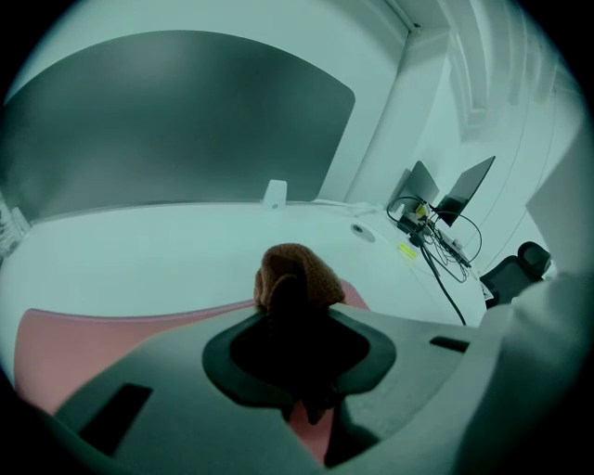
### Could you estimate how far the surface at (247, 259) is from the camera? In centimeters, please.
Around 16.4 centimeters.

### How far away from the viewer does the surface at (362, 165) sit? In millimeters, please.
Close to 645 millimeters.

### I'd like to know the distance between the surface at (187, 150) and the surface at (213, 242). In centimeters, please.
It comes to 13.0 centimeters.

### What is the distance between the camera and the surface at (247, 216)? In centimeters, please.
About 22.5 centimeters.

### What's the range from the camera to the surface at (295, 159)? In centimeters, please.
It's 22.3 centimeters away.

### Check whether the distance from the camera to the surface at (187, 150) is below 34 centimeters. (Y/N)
Y.

